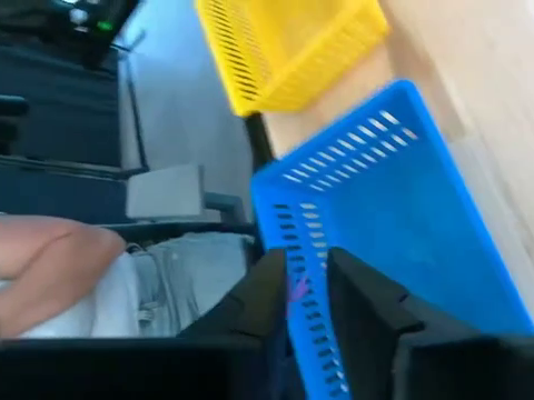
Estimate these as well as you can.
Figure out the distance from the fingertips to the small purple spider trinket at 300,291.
about 104mm
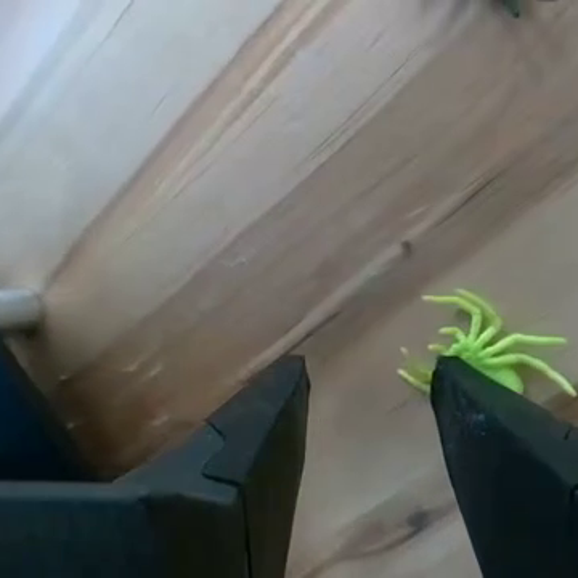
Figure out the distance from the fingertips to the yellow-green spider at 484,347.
about 23mm
